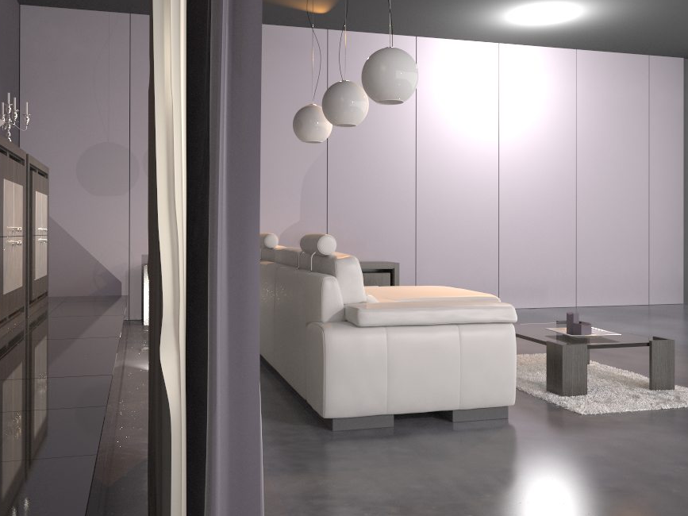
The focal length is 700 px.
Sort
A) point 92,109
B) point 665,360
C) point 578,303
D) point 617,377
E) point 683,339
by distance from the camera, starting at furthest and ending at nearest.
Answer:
point 578,303 > point 92,109 > point 683,339 > point 617,377 > point 665,360

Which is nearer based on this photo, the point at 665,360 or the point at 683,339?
the point at 665,360

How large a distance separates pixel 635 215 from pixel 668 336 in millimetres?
2867

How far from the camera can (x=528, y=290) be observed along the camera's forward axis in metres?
8.07

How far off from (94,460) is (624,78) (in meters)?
8.12

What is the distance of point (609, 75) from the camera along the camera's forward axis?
27.2ft

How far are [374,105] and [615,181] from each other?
309 cm

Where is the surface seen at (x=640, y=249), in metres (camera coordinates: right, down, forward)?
(3.55, -0.10, 8.48)

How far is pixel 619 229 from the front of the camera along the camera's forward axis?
838cm

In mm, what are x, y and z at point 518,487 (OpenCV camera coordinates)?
(594, 779, 2440)

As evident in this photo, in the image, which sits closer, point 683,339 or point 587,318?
point 683,339

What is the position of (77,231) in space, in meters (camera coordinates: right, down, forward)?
(-2.56, -0.26, 6.69)

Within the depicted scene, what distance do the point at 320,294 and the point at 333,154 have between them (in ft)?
14.3

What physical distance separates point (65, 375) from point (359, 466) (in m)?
1.20

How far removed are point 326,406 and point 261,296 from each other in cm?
158

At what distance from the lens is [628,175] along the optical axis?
27.6 ft

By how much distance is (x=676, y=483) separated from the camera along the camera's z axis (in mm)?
2491

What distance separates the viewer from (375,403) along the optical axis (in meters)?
3.11

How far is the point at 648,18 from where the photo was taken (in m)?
6.97

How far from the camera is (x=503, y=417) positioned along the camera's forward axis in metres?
3.32

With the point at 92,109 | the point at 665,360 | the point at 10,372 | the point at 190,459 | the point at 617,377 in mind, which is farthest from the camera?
the point at 92,109

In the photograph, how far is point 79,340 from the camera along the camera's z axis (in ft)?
12.0
